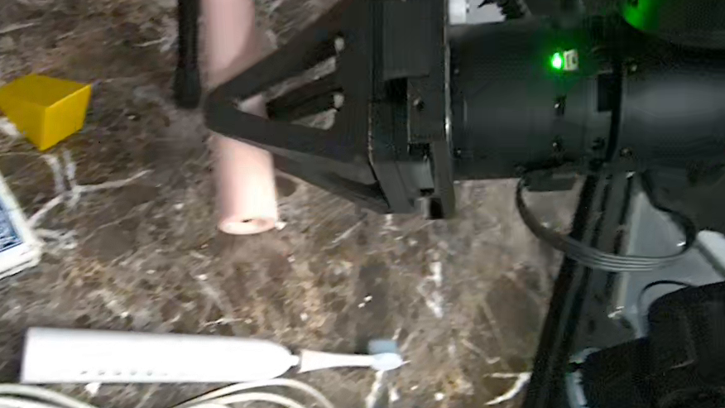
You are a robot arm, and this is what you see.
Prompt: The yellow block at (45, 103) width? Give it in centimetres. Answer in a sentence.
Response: The width of the yellow block at (45, 103) is 3.8 cm.

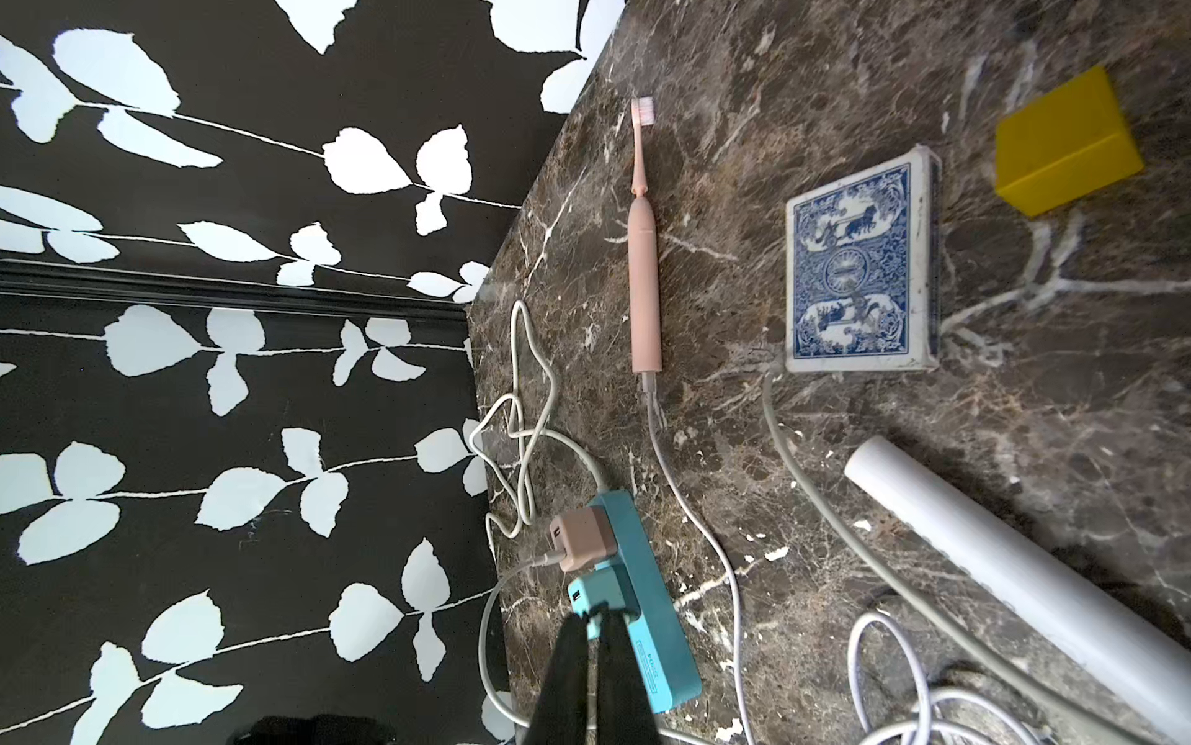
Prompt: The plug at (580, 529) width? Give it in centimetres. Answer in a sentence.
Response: The width of the plug at (580, 529) is 5.0 cm.

